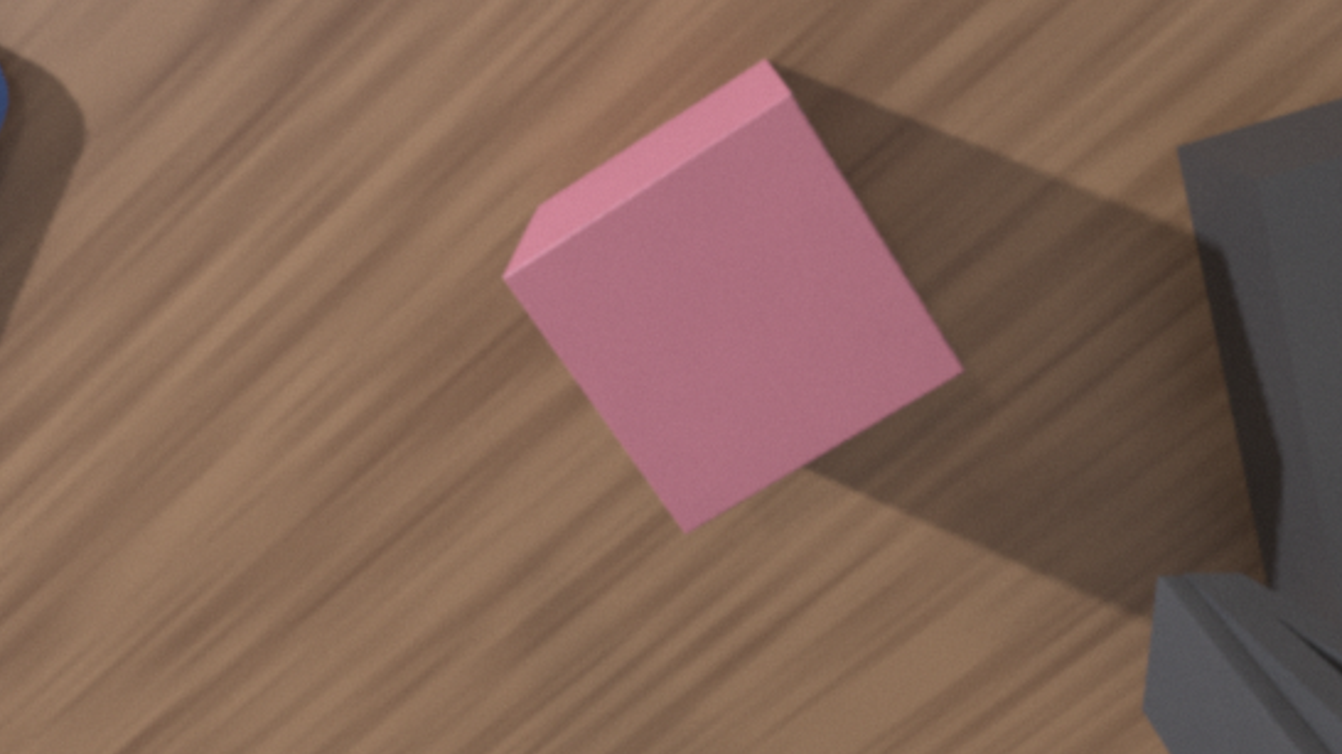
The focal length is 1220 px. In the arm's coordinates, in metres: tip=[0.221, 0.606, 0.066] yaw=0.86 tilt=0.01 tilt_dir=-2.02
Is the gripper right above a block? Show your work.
Block: pixel (1333, 352)
Spot straight below the gripper: (595, 360)
Error right in the picture ≈ 0.115 m
Error up in the picture ≈ -0.004 m
Picture right, in the arm's axes = (cos(yaw), sin(yaw)) = (cos(0.86), sin(0.86)) = (0.652, 0.758)
Picture up, in the arm's axes = (-sin(yaw), cos(yaw)) = (-0.758, 0.652)
Move = error right × picture right + error up × picture up = 0.115 × (0.652, 0.758) + (-0.004) × (-0.758, 0.652) = (0.078, 0.085) m
Goal = tip + move = (0.221, 0.606) + (0.078, 0.085) = (0.299, 0.691) m
Length of the move = √(0.078² + 0.085²) = 0.115 m
Lined up (within 0.02 m)? 0.115 ≥ 0.02, so no
